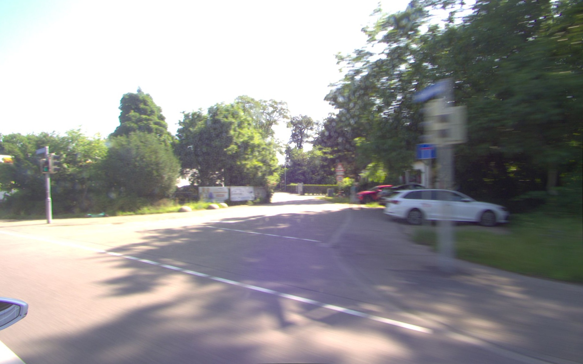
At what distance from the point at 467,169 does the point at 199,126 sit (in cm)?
2041

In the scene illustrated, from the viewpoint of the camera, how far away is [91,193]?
18.9 m

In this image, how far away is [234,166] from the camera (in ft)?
90.1

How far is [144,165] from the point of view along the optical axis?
1880cm

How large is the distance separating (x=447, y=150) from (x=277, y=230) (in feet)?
20.6

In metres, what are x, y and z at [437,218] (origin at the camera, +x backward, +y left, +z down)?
(-11.97, -5.86, 1.20)

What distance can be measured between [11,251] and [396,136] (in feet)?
47.1

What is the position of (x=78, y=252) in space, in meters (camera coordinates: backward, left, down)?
(-6.95, 4.98, 1.46)

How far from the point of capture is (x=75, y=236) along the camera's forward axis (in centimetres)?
953

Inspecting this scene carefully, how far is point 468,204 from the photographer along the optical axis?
1173 centimetres

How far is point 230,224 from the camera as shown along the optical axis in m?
11.7

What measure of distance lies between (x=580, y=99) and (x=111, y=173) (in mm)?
22298

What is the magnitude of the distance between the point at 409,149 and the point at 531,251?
8889 mm

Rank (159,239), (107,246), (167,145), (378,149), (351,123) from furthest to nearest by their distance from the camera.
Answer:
(167,145)
(351,123)
(378,149)
(159,239)
(107,246)

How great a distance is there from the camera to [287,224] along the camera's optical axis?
1179 cm

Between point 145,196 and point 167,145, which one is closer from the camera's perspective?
point 145,196

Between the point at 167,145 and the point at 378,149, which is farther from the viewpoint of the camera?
the point at 167,145

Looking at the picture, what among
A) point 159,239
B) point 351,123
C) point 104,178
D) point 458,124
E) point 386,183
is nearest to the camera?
point 458,124

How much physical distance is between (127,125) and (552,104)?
2569 cm

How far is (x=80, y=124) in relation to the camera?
1874 cm

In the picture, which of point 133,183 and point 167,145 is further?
point 167,145

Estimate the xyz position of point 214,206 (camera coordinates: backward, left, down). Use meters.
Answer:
(-21.07, 5.48, 1.31)

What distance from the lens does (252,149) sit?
26.6 metres
